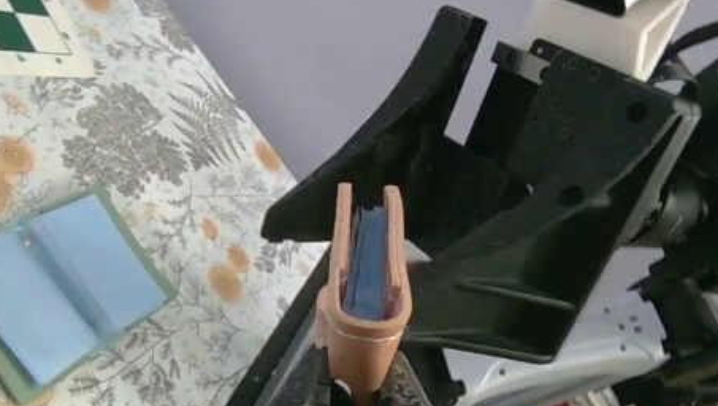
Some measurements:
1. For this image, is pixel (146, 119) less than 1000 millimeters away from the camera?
yes
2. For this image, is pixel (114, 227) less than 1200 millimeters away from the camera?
yes
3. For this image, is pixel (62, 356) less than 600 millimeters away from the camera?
yes
